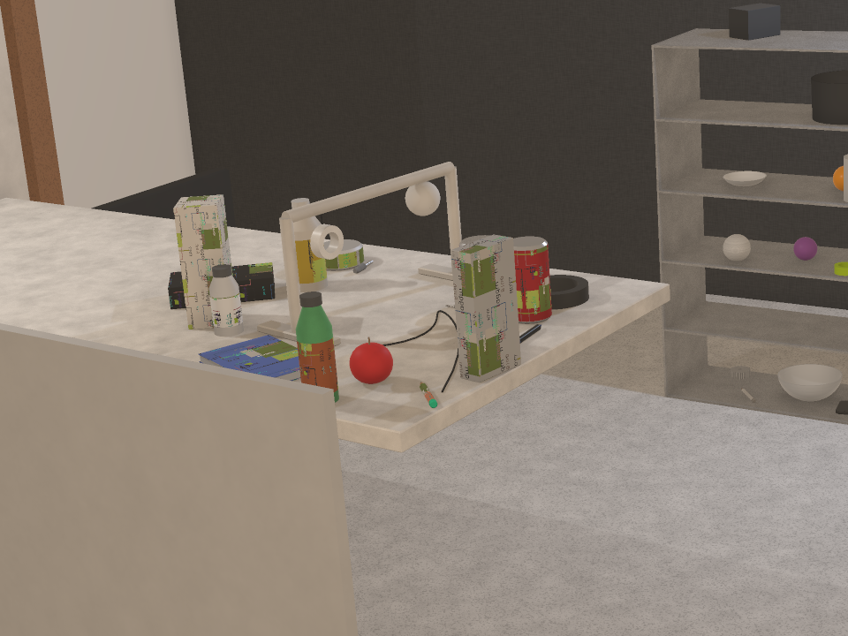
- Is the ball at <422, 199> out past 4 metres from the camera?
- No
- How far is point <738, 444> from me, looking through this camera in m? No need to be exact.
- ~4.0 metres
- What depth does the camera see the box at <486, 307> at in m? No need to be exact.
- ~2.4 metres
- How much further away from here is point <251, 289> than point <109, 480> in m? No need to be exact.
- ~0.4 metres
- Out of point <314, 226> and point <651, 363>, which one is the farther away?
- Point <651, 363>
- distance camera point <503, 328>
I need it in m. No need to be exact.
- ~2.4 metres
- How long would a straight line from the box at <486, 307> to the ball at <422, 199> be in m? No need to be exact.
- ~0.4 metres
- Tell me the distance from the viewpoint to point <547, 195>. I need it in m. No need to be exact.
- ~5.4 metres
